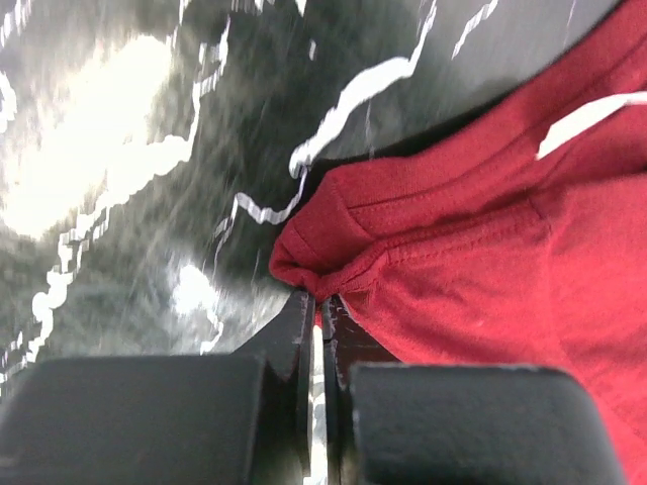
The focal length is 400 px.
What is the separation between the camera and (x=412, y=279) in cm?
16.3

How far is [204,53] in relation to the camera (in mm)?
111

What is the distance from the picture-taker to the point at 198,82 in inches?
4.50

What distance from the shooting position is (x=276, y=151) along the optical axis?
0.419 ft

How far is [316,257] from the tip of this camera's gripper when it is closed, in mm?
15

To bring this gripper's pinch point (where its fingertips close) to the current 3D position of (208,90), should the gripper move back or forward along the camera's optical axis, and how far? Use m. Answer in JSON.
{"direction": "back", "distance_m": 0.033}

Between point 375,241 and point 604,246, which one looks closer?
point 375,241

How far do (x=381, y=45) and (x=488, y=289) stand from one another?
0.112m

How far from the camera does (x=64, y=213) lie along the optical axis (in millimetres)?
122

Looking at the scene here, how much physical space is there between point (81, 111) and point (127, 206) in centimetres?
3.0

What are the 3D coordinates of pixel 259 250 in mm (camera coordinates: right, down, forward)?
(-24, 1, 142)

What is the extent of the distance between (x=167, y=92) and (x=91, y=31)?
23mm

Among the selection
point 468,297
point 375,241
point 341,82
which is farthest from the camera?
point 468,297

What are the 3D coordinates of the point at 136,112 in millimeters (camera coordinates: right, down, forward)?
(-55, -39, 115)

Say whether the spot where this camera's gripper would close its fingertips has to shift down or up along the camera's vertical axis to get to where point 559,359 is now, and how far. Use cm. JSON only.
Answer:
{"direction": "down", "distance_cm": 4.0}

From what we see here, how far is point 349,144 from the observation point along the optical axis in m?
0.132

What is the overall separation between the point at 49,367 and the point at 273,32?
0.352 feet

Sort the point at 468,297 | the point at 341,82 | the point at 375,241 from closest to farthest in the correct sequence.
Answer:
the point at 341,82 < the point at 375,241 < the point at 468,297

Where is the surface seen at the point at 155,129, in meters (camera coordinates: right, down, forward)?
(-0.051, -0.035, 0.118)

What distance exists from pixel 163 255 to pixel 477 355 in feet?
0.487

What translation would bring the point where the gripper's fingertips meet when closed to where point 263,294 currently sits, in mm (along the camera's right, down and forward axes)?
(-22, -1, 1)

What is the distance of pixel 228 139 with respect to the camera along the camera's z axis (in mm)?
123

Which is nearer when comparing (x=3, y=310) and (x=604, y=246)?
(x=3, y=310)

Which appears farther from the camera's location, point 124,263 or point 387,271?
point 387,271

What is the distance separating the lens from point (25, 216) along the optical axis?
12.0 cm

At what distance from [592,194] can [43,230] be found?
0.203 m

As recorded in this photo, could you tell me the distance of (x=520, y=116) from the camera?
5.45 inches
